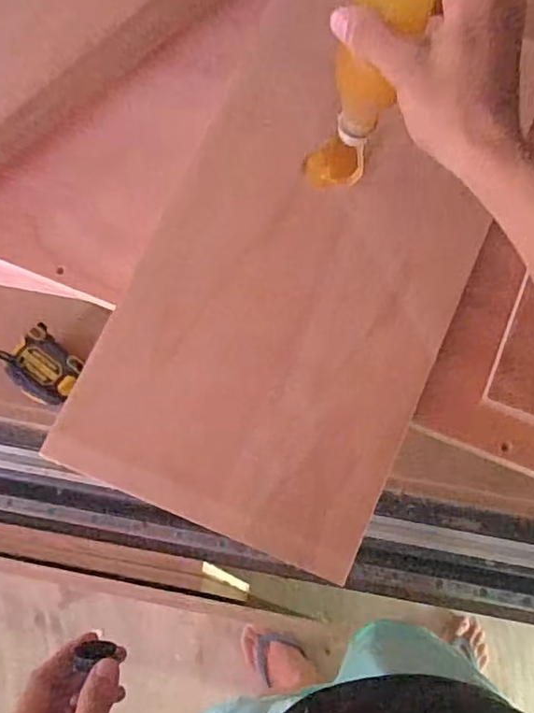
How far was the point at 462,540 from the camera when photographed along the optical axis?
28.17 inches

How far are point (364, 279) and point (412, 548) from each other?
0.381 meters

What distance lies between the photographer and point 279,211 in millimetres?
581

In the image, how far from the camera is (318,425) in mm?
507

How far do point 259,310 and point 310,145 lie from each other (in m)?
0.172

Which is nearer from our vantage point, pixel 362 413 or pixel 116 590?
pixel 362 413

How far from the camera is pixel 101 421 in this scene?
20.68 inches

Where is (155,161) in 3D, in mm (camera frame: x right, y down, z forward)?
(-105, -184, 638)

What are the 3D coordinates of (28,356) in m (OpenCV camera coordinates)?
(-0.282, 0.005, 0.763)

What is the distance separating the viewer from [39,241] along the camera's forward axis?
24.11 inches

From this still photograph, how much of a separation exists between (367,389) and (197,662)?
3.304 ft

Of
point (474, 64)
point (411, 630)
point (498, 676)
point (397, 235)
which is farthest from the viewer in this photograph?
point (498, 676)

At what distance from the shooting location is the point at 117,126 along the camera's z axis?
634 mm

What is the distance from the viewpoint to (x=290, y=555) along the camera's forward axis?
1.557ft

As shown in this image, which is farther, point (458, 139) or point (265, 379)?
point (265, 379)

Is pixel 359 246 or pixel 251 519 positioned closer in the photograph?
pixel 251 519

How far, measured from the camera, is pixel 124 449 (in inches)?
20.36

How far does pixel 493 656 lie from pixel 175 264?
114.1 cm

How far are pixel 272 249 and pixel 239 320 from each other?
7.6 centimetres

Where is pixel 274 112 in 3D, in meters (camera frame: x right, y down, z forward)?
(0.011, -0.225, 0.615)

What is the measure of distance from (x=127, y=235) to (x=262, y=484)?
29.3cm

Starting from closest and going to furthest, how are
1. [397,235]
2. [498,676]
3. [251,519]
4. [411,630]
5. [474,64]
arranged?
[474,64] < [251,519] < [397,235] < [411,630] < [498,676]

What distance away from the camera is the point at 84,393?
533 millimetres
